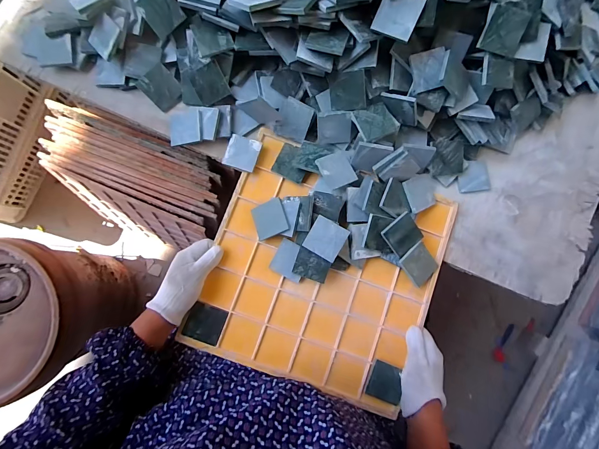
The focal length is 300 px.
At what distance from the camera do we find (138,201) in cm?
60.0

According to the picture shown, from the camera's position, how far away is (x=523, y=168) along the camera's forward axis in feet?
1.602

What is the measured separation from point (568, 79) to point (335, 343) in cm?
55.3

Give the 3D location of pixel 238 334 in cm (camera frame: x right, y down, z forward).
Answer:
(-8.6, 15.6, 42.8)

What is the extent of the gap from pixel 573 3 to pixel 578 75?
0.438ft

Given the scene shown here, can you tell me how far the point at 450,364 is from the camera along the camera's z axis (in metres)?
0.949

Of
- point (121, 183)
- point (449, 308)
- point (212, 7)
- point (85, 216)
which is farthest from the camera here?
point (449, 308)

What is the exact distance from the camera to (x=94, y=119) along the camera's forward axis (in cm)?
56.6

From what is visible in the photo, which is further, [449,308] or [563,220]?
[449,308]

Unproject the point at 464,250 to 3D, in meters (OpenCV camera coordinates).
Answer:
(0.253, 0.040, 0.461)

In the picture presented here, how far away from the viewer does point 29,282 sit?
54.2 centimetres

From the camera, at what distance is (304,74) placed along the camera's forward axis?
1.428 feet

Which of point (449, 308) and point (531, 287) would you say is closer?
point (531, 287)

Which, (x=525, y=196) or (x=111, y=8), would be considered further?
(x=525, y=196)

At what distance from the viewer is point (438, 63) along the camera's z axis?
402 millimetres

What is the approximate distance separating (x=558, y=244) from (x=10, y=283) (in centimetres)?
92.8

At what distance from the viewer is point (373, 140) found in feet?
1.365

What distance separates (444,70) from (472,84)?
0.230 ft

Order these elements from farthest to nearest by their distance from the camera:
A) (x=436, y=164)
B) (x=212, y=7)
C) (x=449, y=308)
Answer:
(x=449, y=308) → (x=436, y=164) → (x=212, y=7)

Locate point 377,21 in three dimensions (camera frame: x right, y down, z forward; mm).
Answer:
(96, -250, 371)

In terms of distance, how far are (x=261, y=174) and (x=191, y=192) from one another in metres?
0.218

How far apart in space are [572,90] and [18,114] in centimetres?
113.9

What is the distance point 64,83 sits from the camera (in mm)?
454
